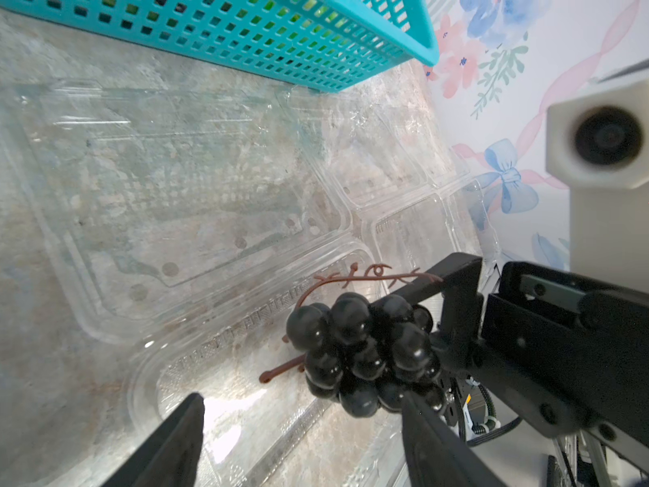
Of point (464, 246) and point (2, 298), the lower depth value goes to point (2, 298).
